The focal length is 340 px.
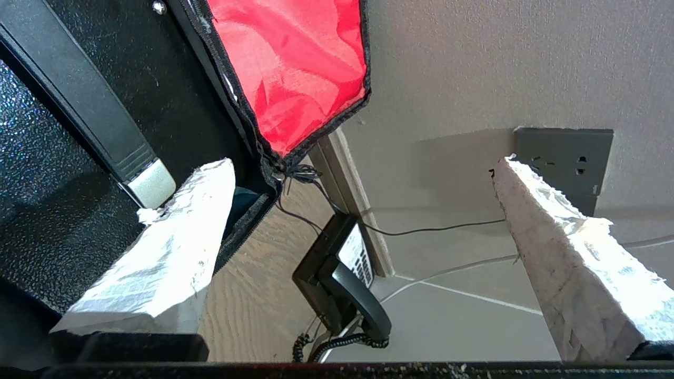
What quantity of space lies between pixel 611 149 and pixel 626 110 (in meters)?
0.049

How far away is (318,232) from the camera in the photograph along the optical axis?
2.081ft

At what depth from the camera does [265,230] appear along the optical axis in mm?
526

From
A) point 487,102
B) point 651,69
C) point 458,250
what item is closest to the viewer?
point 651,69

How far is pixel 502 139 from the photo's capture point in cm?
42.8

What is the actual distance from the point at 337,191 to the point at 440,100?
258mm

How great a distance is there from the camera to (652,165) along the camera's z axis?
0.354 m

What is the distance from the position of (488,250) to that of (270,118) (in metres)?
0.411

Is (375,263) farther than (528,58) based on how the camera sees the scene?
Yes

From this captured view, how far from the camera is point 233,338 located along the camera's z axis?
0.499m

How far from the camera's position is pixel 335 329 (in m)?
0.653

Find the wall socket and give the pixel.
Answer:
(563, 157)

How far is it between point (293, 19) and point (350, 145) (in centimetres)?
26.4

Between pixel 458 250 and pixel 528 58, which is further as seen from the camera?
pixel 458 250

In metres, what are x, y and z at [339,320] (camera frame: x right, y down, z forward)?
(0.000, 0.244, 0.631)

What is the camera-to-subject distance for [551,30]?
0.321m

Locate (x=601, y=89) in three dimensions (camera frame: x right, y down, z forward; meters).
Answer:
(0.261, -0.102, 0.332)

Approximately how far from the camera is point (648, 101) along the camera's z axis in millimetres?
318
